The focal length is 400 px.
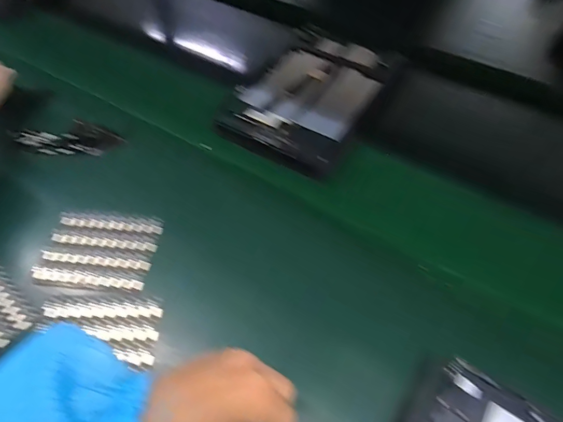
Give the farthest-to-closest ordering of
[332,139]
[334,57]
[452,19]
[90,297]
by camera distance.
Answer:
1. [452,19]
2. [334,57]
3. [332,139]
4. [90,297]

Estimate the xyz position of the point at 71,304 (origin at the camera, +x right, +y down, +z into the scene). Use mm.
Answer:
(-187, 83, 356)

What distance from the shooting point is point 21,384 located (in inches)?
8.42

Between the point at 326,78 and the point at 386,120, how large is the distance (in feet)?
0.677

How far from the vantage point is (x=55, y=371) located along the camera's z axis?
22.6 cm

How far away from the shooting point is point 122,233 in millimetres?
397

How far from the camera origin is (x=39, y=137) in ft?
1.533

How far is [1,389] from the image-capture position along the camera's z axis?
0.693ft

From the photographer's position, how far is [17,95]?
48.4cm

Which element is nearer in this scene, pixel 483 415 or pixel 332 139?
pixel 483 415

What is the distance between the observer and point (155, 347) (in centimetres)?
33.4

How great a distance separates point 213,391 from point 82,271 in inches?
8.05

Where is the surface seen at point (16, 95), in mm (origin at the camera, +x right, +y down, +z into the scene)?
(-320, -140, 484)

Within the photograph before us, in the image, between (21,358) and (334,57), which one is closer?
(21,358)

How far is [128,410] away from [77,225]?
23.3cm

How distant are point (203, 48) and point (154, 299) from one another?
1.166m

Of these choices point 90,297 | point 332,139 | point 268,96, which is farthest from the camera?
point 268,96

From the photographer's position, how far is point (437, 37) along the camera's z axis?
35.33 inches

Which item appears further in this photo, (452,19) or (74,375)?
(452,19)

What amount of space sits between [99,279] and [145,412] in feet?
0.570

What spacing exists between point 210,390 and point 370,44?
0.916 metres

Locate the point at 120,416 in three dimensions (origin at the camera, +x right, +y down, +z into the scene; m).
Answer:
(-0.090, 0.114, 0.223)

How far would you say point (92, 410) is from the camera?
218 millimetres
